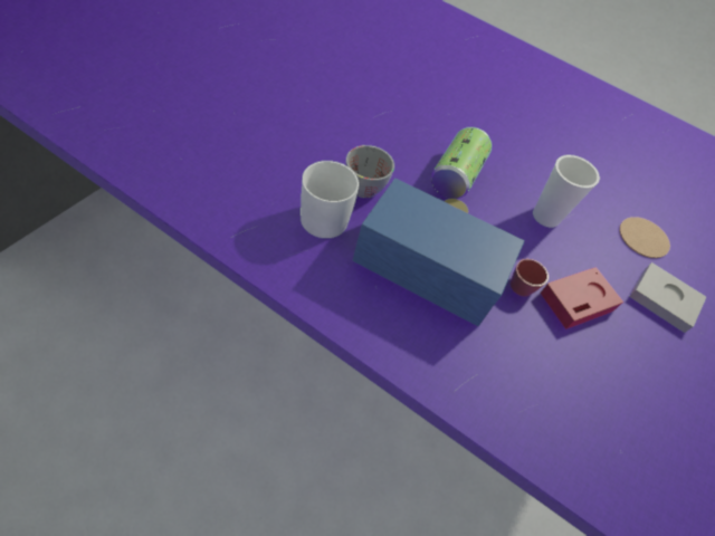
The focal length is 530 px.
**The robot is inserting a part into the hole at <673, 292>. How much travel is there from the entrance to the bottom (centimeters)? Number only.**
0.7

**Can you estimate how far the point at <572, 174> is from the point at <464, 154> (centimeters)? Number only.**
17.7

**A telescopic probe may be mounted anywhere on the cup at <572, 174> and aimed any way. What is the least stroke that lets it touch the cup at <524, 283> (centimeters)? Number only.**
11.4

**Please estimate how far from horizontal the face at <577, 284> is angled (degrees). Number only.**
0

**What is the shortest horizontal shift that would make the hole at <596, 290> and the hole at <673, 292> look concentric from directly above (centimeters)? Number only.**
13.7

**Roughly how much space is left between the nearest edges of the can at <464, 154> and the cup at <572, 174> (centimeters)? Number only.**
10.6

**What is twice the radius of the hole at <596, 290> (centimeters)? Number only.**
2.9

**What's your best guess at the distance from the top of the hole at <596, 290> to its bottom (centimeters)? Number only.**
0.5

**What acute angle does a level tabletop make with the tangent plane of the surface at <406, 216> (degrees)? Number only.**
0

